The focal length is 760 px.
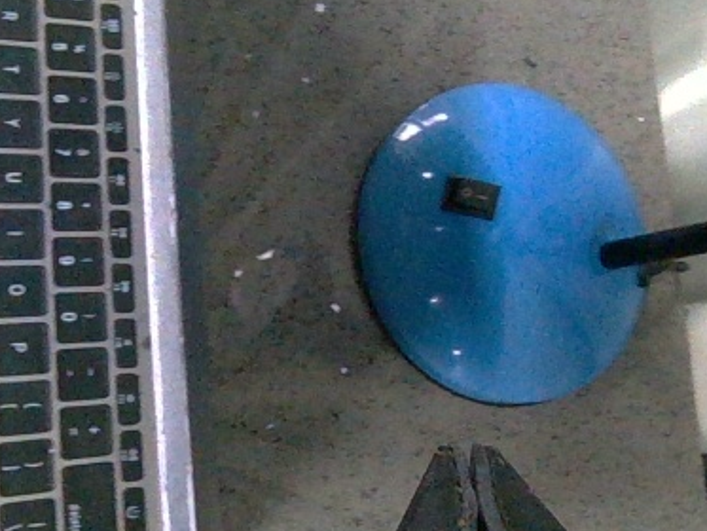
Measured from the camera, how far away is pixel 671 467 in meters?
0.34

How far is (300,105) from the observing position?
307mm

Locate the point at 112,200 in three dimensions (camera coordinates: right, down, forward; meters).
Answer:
(-0.084, -0.023, 0.268)

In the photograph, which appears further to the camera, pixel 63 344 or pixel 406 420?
pixel 406 420

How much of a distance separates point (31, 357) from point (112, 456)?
4.2 centimetres

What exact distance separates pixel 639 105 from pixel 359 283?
0.18 meters

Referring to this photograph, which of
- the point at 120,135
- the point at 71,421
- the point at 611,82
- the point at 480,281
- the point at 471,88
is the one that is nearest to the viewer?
the point at 71,421

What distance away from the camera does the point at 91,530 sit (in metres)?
0.24

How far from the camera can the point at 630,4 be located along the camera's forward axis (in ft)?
1.25

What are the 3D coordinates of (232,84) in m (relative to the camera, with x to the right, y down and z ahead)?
(-0.047, -0.070, 0.299)

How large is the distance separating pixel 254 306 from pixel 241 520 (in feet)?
0.26

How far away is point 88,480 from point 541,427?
183 mm

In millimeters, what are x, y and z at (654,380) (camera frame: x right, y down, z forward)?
(142, 54, 347)

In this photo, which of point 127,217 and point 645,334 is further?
point 645,334

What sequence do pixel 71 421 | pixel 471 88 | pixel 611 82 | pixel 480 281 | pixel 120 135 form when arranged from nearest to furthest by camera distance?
pixel 71 421 → pixel 120 135 → pixel 480 281 → pixel 471 88 → pixel 611 82

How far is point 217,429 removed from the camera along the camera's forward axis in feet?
0.89

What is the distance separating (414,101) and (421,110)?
1.3 centimetres

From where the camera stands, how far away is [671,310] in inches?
14.07

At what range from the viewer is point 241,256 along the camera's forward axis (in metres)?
0.29

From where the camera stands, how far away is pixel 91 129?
270 millimetres

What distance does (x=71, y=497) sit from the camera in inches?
9.64

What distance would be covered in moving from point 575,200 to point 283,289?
12.8 centimetres

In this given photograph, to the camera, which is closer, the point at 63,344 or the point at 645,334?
the point at 63,344
